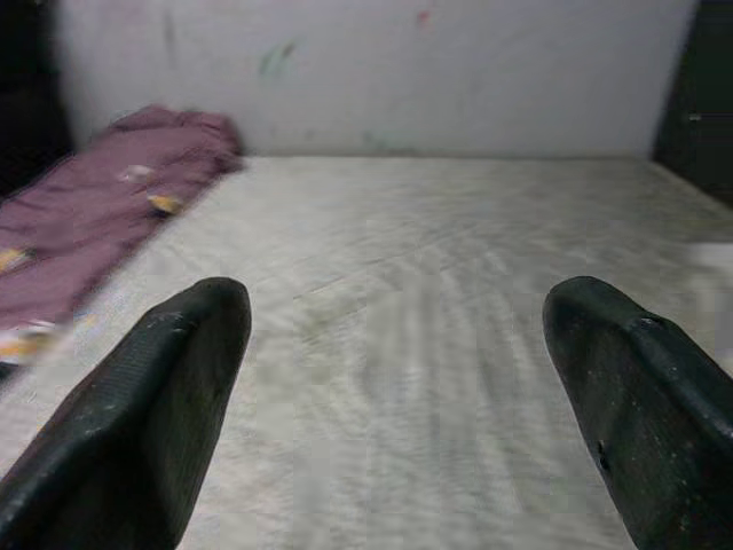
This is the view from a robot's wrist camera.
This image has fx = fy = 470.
Q1. How far back from the lens is the surface at (x=628, y=471) in inches? Answer in a sentence.
A1. Seen from the camera, the surface at (x=628, y=471) lies at a depth of 2.9 inches.

Q2. how far away is the surface at (x=135, y=297) from the camera in this shot
[inches] Answer in a sentence.
A2. The z-distance from the camera to the surface at (x=135, y=297) is 30.1 inches.

Q3. What margin of depth does the surface at (x=526, y=211) have over the surface at (x=391, y=324) in inches? Answer in a sentence.
A3. The additional distance from the camera to the surface at (x=526, y=211), beyond the surface at (x=391, y=324), is 13.4 inches.

Q4. Okay, the surface at (x=509, y=452) versus the surface at (x=433, y=335): which one's closer to the camera? Answer in a sentence.
A4. Between the surface at (x=509, y=452) and the surface at (x=433, y=335), the one that comes first in depth is the surface at (x=509, y=452).

Q5. distance camera the surface at (x=111, y=316)
[inches] Tell me briefly.
A5. The depth at the surface at (x=111, y=316) is 28.4 inches.

